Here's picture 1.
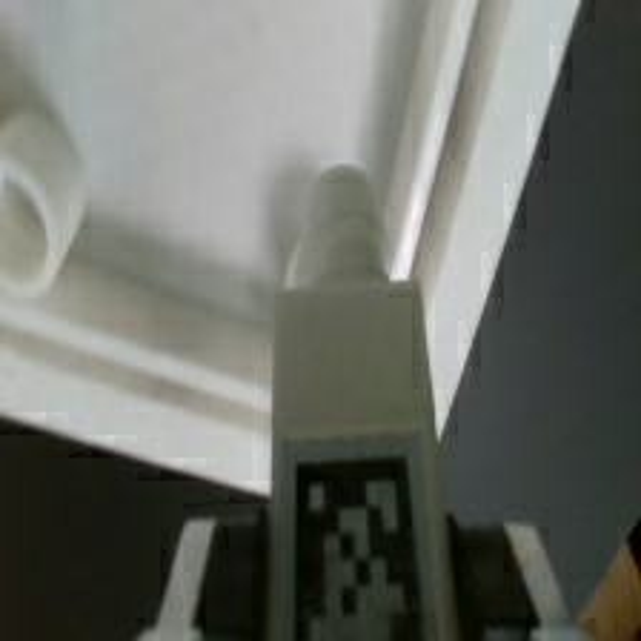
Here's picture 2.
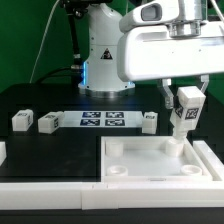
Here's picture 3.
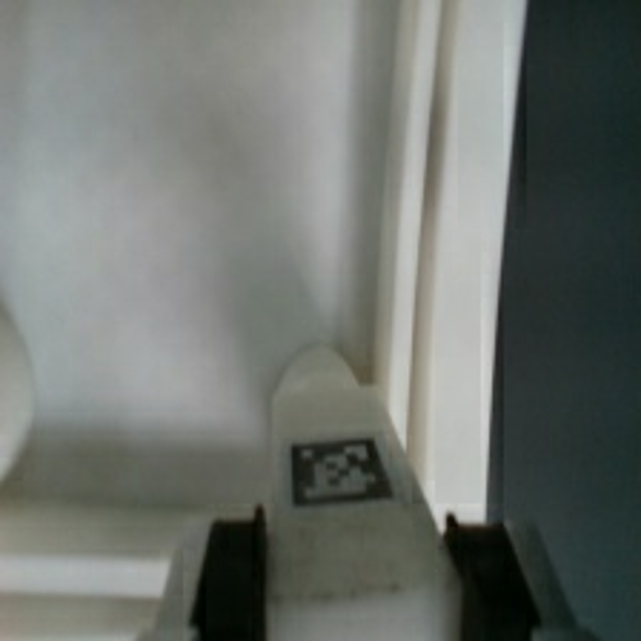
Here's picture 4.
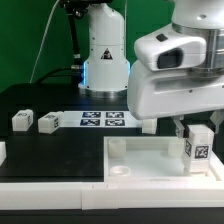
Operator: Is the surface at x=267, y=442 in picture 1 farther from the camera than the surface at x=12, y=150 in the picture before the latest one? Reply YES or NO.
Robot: YES
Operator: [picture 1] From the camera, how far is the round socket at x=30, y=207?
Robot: around 17.2 centimetres
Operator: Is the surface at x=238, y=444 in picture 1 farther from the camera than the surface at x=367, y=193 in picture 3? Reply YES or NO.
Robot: YES
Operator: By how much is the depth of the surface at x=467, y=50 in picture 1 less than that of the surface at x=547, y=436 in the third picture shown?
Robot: 2.5 centimetres
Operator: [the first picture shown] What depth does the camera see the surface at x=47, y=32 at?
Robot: around 16.3 centimetres
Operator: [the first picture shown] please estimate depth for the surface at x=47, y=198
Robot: around 15.8 centimetres
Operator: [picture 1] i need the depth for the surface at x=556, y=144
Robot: around 18.4 centimetres
